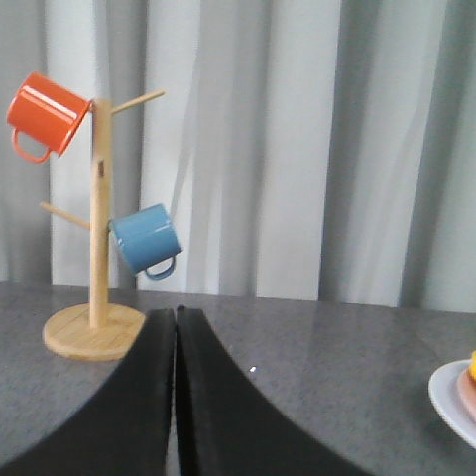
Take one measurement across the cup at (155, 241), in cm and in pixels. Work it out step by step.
True span: about 6.7 cm
Endpoints: (121, 255), (176, 234)
Span in the image = sqrt((176 - 121)^2 + (255 - 234)^2) = 59 px
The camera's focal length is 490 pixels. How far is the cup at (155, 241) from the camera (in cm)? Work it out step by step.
Depth = focal length * true span / span in the image = 490 * 6.7 / 59 = 55.6 cm
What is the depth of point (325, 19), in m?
0.628
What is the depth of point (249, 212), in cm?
74.2
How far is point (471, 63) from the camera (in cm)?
66.5
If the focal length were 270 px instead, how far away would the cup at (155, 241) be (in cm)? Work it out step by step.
Depth = focal length * true span / span in the image = 270 * 6.7 / 59 = 30.7 cm
